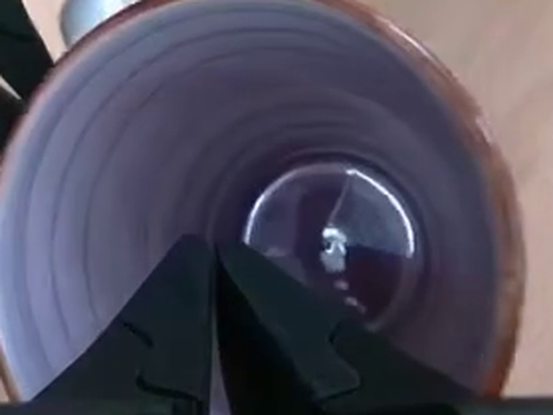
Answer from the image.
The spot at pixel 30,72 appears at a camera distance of 0.123 m.
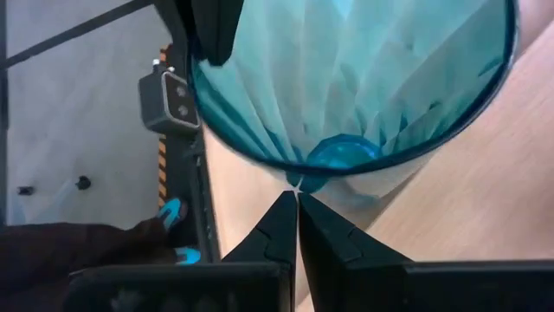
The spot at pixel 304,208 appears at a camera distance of 0.092 m.
